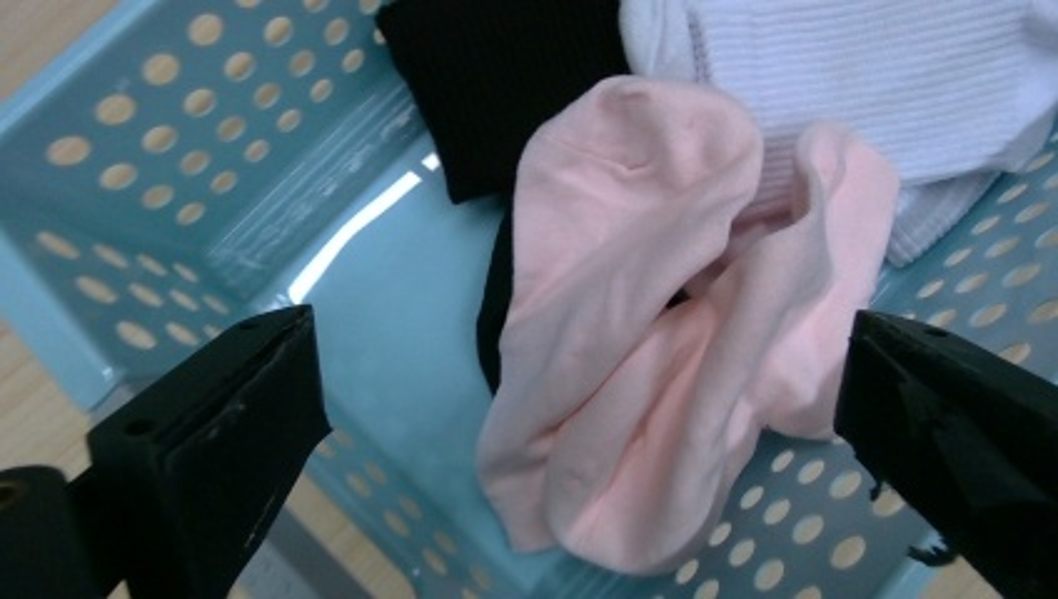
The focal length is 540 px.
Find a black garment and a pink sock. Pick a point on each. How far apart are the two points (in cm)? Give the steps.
Black garment: pixel (497, 58), depth ≈ 17.5 cm
Pink sock: pixel (640, 165), depth ≈ 16.8 cm
Offset across the image ≈ 5.8 cm
Depth offset = 17.5 - 16.8 = 0.7 cm
Straight-line distance = √(offset across the image² + depth offset²) = √(5.8² + 0.7²) = 5.8 cm
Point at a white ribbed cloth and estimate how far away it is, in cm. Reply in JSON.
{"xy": [931, 71], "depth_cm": 17.1}
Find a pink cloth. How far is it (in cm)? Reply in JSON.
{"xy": [645, 388], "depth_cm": 16.1}
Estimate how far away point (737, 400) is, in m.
0.15
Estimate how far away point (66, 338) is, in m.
0.11
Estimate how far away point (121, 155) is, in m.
0.14
